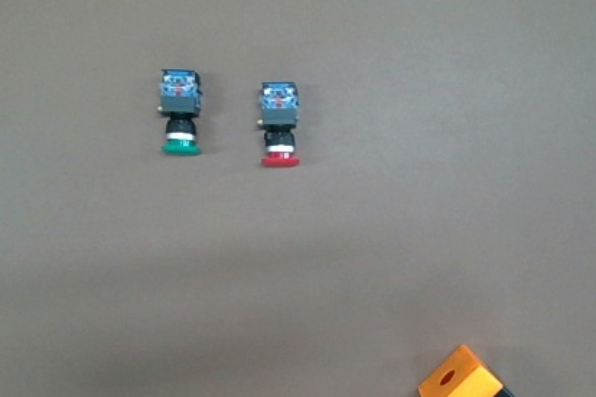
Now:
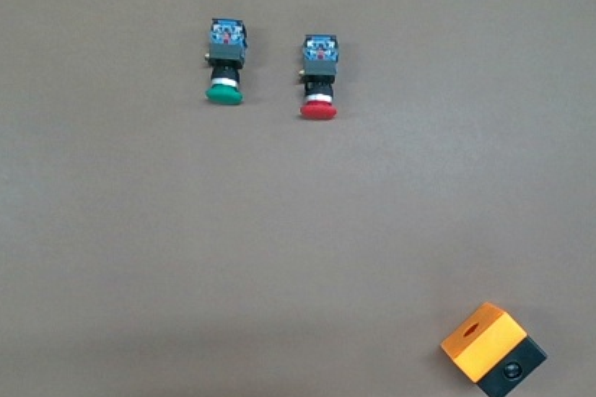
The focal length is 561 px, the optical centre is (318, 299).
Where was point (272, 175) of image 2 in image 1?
[236, 226]
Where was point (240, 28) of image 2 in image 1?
[192, 77]
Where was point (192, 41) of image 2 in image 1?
[143, 92]
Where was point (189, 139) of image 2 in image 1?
[149, 193]
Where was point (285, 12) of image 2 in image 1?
[239, 55]
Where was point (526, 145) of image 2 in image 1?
[499, 183]
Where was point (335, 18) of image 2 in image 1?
[292, 59]
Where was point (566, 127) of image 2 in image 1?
[540, 163]
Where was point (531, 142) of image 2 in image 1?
[505, 180]
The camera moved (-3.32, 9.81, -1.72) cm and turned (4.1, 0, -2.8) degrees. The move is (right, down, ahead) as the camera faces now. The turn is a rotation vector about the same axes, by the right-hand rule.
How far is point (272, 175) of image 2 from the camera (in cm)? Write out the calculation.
In image 1: (236, 226)
Lens distortion: small
Corrected for the turn = (236, 226) rotated by (-4.1, 0, 2.8) degrees = (239, 263)
Shift in y = 263 - 175 = 88 px
Pixels from centre = 263 - 299 = -36 px
Depth = (focal length * move down - pixels from centre * move ahead) / shift = (561 * 9.81 - (-36) * (-1.72)) / 88 = (5503.41 - 61.92) / 88 = 5441.49 / 88 = 61.8 cm
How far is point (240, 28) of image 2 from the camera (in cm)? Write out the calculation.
In image 1: (192, 77)
Lens distortion: small
Corrected for the turn = (192, 77) rotated by (-4.1, 0, 2.8) degrees = (205, 117)
Shift in y = 117 - 28 = 89 px
Pixels from centre = 117 - 299 = -182 px
Depth = (focal length * move down - pixels from centre * move ahead) / shift = (561 * 9.81 - (-182) * (-1.72)) / 89 = (5503.41 - 313.04) / 89 = 5190.37 / 89 = 58.3 cm
